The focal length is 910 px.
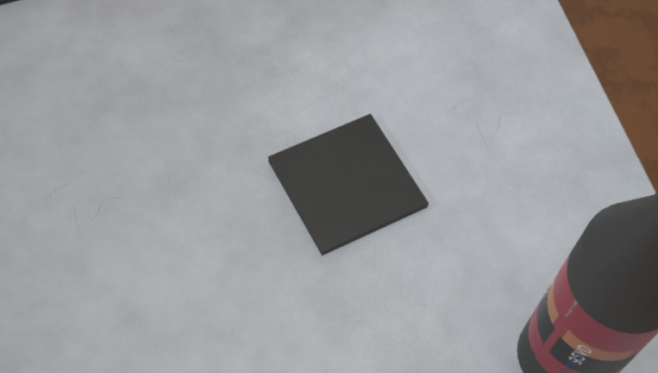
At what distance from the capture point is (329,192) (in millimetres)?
785

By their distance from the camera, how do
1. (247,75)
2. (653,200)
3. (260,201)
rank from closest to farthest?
(653,200) → (260,201) → (247,75)

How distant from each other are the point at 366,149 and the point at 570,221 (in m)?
0.187

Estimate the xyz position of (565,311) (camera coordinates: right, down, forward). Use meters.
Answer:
(0.158, 0.083, 0.610)

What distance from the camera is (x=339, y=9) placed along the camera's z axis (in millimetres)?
897

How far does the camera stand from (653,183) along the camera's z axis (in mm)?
1580

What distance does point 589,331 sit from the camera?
1.961 ft

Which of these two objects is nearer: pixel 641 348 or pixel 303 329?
pixel 641 348

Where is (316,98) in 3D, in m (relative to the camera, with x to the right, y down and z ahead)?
(-0.011, -0.081, 0.843)

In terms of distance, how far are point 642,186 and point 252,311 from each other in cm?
36.2

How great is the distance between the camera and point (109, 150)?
31.74 inches

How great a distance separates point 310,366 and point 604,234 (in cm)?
26.9

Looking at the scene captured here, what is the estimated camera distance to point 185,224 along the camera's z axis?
77.3cm

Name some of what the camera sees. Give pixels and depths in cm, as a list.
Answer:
- tile (347, 183): 79.0 cm

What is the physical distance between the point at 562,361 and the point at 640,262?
146 mm

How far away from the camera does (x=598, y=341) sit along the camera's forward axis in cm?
60.1

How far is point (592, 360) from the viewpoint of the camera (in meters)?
0.628
